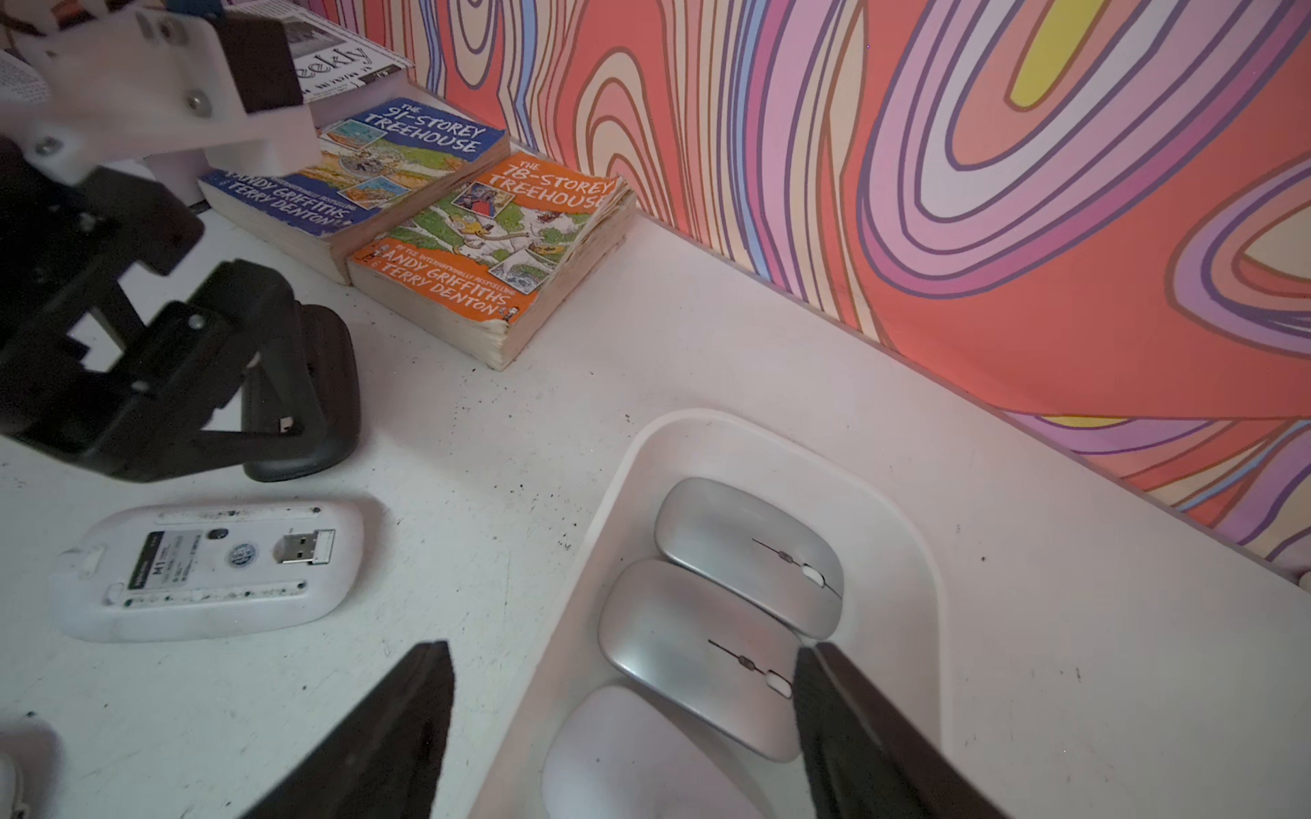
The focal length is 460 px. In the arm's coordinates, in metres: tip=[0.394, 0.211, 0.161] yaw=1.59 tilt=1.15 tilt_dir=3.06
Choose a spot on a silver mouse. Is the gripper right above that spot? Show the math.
Silver mouse: pixel (680, 633)
Where the gripper would land: (567, 736)
Error right in the picture ≈ 0.051 m
Error up in the picture ≈ 0.040 m
Picture right, in the arm's axes = (cos(yaw), sin(yaw)) = (cos(1.59), sin(1.59)) = (-0.019, 1.000)
Picture up, in the arm's axes = (-sin(yaw), cos(yaw)) = (-1.000, -0.019)
Move = error right × picture right + error up × picture up = 0.051 × (-0.019, 1.000) + 0.040 × (-1.000, -0.019) = (-0.041, 0.050) m
New position = tip + move = (0.394, 0.211) + (-0.041, 0.050) = (0.353, 0.261) m
Distance to move = √((-0.041)² + 0.050²) = 0.065 m
Lined up (within 0.02 m)? 0.065 ≥ 0.02, so no
